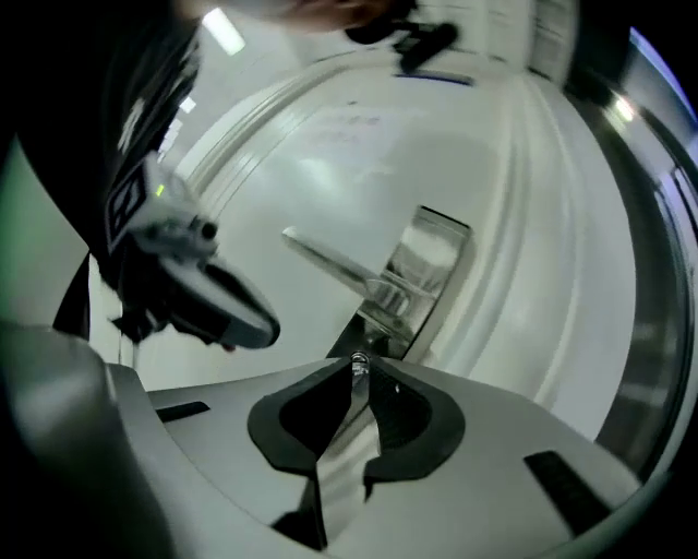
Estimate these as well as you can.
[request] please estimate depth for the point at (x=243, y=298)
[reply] 5.2in.
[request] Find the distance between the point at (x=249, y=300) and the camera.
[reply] 5.0in.
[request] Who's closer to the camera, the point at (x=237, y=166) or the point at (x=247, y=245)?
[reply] The point at (x=247, y=245).
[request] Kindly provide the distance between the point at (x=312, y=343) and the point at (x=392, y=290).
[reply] 5.0in.
